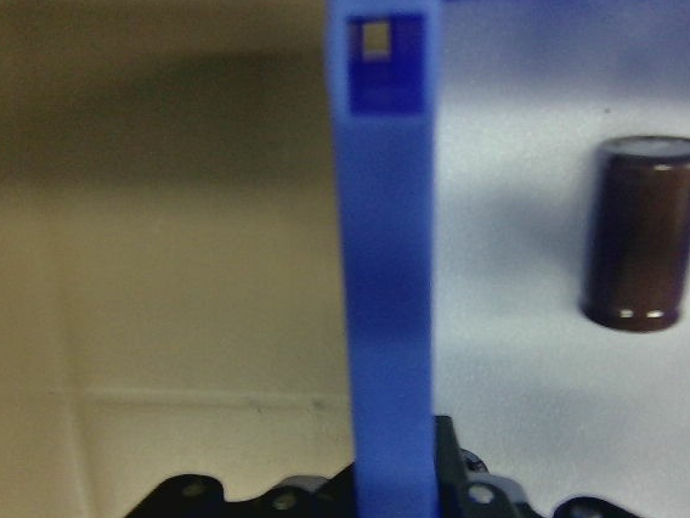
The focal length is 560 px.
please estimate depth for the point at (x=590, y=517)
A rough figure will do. approximately 10 centimeters
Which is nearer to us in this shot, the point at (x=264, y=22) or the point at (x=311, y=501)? the point at (x=311, y=501)
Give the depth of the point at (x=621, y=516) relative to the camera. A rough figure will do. approximately 10 centimeters
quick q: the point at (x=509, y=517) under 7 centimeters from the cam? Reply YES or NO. NO
